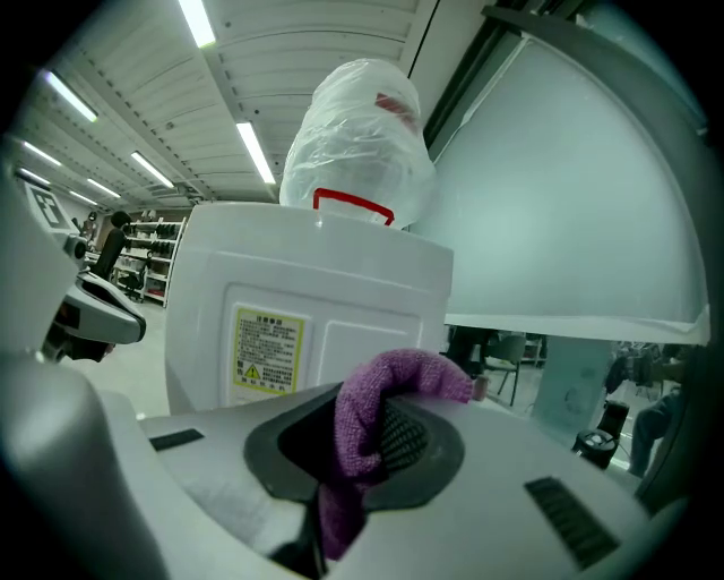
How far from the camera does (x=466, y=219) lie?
72.1cm

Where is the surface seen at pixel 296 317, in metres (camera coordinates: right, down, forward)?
(-0.052, 0.018, 0.131)

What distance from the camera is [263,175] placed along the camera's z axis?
2059 mm

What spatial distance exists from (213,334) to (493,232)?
808 millimetres

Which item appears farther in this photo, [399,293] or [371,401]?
[399,293]

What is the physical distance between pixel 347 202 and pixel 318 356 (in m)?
0.173

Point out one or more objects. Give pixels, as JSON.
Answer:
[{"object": "purple cloth", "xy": [373, 419]}]

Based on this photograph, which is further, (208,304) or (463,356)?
(463,356)

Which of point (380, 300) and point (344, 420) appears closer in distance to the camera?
point (344, 420)

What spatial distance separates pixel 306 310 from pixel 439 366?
10.3cm

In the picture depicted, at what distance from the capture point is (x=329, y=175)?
0.606ft

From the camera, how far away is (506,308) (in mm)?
454

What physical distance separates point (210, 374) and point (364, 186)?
259 millimetres

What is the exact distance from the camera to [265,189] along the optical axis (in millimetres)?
2788

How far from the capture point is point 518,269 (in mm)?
420

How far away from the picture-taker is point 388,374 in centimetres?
8.2

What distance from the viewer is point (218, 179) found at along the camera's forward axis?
238.1 cm

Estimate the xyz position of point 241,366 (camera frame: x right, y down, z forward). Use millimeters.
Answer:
(-102, 60, 122)
